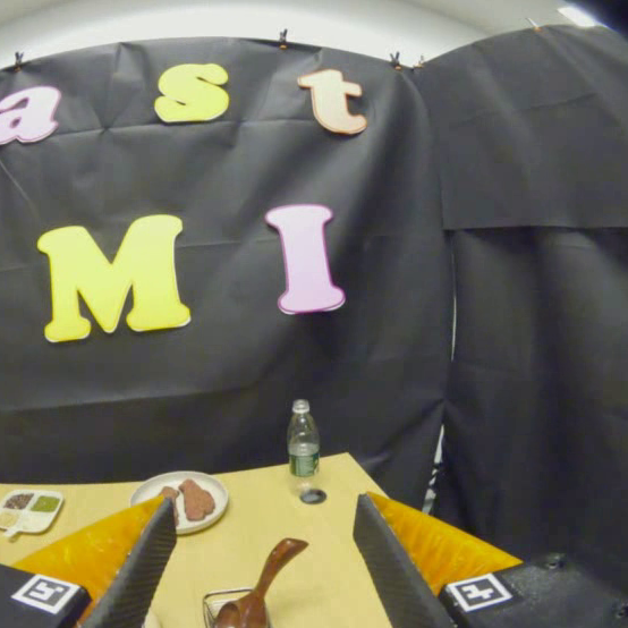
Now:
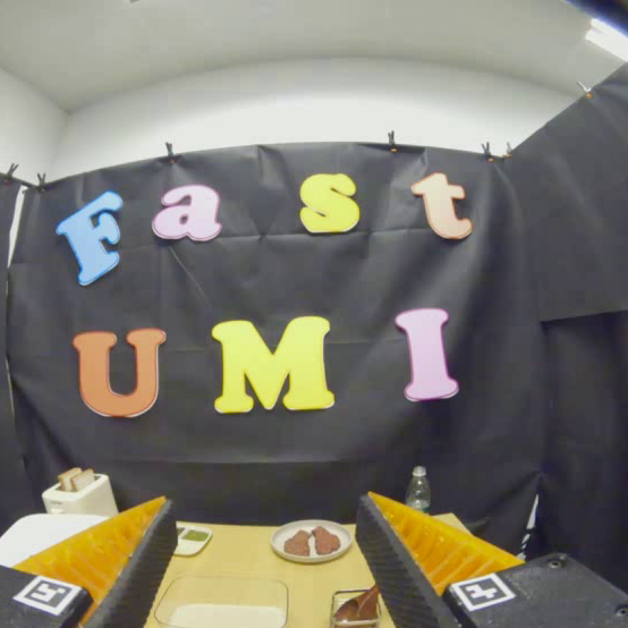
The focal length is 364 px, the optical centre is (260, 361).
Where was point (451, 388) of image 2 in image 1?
[336, 298]
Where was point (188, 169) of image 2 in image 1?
[34, 74]
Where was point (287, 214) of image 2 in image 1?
[139, 105]
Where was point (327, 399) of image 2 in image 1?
[181, 315]
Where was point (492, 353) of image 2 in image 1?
[386, 260]
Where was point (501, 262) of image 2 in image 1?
[401, 163]
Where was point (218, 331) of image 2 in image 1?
[44, 242]
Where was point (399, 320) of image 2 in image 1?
[271, 217]
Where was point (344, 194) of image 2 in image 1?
[212, 83]
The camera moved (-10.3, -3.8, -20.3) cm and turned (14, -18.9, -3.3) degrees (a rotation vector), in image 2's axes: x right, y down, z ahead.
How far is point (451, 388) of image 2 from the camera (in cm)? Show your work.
In image 1: (336, 298)
Lens distortion: too large to triangulate
Estimated depth ≈ 101.7 cm
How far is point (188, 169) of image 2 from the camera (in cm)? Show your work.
In image 1: (34, 74)
Lens distortion: too large to triangulate
Estimated depth ≈ 117.9 cm
